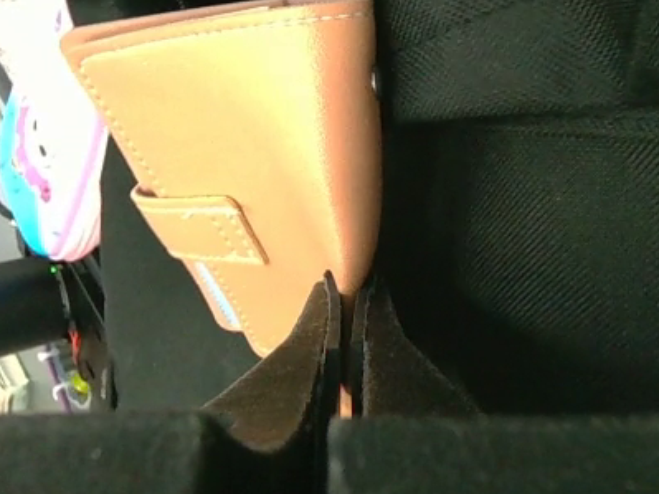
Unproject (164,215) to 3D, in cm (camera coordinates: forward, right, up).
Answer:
(17.0, -4.2, 0.8)

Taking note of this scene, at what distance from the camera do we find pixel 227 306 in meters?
0.189

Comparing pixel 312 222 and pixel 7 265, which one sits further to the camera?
pixel 7 265

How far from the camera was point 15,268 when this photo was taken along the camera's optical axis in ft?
1.492

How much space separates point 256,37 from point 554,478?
0.344ft

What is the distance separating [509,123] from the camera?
0.402 feet

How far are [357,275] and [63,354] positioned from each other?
1.480 ft

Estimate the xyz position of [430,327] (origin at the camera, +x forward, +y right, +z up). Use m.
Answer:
(0.151, 0.024, -0.019)

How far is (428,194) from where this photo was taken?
0.469ft

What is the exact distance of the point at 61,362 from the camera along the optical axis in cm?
53.0

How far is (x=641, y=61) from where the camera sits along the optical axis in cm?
9.4

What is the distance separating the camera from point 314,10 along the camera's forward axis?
4.45 inches

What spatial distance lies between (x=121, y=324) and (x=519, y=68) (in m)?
0.194

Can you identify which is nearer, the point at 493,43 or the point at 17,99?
the point at 493,43

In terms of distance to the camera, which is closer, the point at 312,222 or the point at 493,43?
the point at 493,43

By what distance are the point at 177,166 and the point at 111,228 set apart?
99mm

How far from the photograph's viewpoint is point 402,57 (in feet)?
0.407

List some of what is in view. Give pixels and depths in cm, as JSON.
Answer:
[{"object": "black fabric", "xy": [643, 139], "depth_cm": 10.3}, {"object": "notebook", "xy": [263, 139], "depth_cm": 13.6}]
